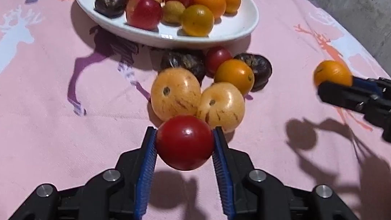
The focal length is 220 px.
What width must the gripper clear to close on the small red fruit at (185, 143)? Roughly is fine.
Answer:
3cm
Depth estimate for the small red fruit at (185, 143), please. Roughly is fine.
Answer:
10cm
